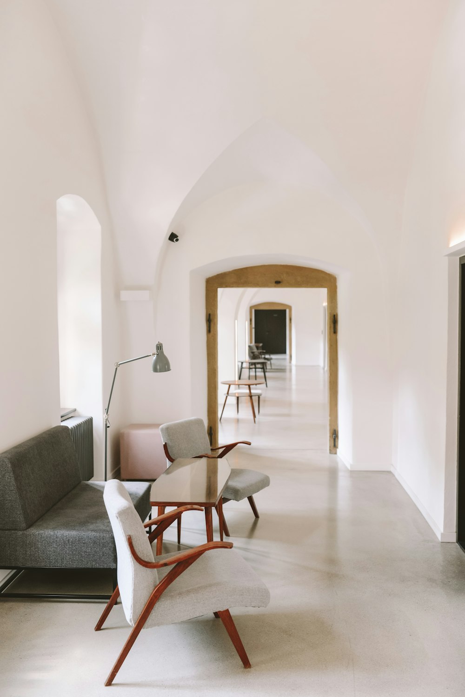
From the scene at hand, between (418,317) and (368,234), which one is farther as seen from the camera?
(368,234)

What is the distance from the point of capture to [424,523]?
16.8 feet

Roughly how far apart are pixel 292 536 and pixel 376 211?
3.79 meters

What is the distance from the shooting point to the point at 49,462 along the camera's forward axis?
4176 mm

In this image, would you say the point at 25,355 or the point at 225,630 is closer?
the point at 225,630

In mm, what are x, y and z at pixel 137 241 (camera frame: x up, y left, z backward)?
(1270, 1121, -6504)

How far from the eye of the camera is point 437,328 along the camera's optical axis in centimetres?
489

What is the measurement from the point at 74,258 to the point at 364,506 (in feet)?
13.3

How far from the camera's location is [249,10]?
4.36 m

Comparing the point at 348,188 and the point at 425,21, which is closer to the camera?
the point at 425,21

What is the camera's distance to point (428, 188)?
5.23m

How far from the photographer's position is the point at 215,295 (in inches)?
313

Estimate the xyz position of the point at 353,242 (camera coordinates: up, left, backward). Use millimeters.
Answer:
(1337, -1525, -6910)

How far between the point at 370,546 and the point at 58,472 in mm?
2618

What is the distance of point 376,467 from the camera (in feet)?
22.9

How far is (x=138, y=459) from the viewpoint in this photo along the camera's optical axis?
638 cm

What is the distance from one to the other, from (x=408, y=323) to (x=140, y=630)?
4363mm

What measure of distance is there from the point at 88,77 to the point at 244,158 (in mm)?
1907

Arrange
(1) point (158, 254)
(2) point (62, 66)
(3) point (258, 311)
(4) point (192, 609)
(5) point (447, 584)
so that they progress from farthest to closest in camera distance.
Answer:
1. (3) point (258, 311)
2. (1) point (158, 254)
3. (2) point (62, 66)
4. (5) point (447, 584)
5. (4) point (192, 609)

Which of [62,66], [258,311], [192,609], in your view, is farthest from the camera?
[258,311]

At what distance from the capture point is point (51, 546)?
11.8 ft

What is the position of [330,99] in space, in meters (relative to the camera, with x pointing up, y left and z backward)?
(2.35, -0.93, -5.20)

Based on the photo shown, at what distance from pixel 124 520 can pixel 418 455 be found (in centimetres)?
374
